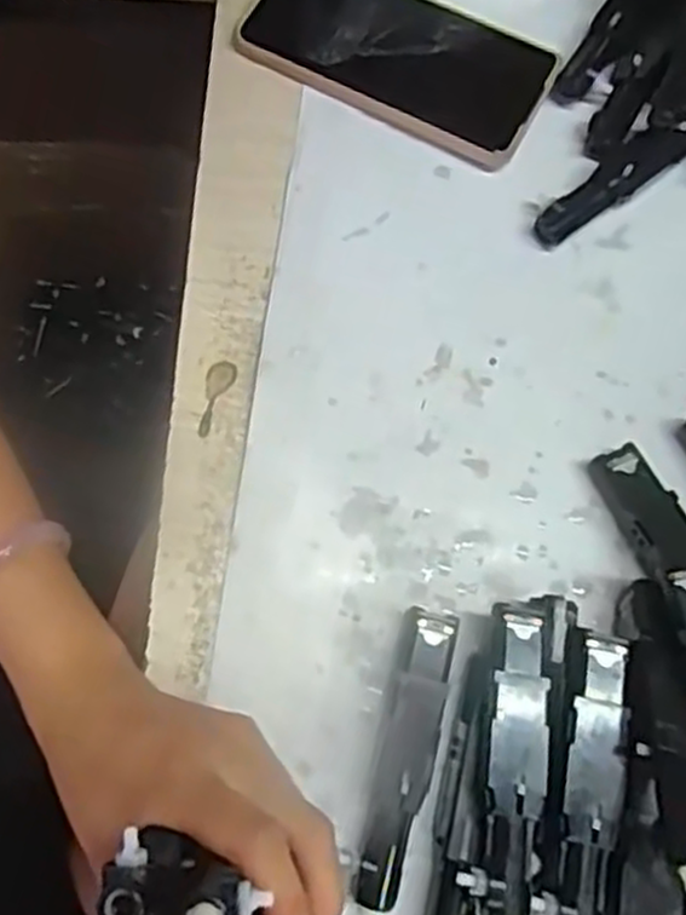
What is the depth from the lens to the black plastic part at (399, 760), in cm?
36.9
